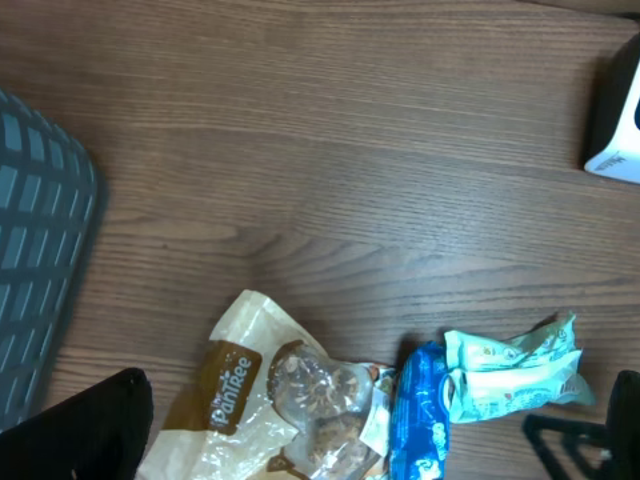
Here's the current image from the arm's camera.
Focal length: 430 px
### Please say distance from gripper finger tip until the packet located at x=279, y=418.
[1] 2.5 in
[2] 11.3 in
[3] 5.3 in
2

### From the fingertips, how far forward (along the gripper axis) is the blue Oreo pack located at x=420, y=412?
[1] 11.5 in
[2] 7.2 in
2

### Which horizontal and vertical shift centers the end effector on the blue Oreo pack located at x=420, y=412?
[1] 1.5 in left / 8.1 in up
[2] 1.5 in right / 8.1 in up
[3] 1.5 in left / 8.1 in down
[4] 1.5 in right / 8.1 in down
4

### How far ahead along the tool axis is the grey plastic basket located at x=23, y=180 from the TCP?
[1] 14.7 in
[2] 7.3 in
[3] 1.8 in
[4] 3.6 in
2

### how much to nudge the hand left or right for the grey plastic basket located at x=23, y=180
[1] 8.7 in right
[2] 8.7 in left
2

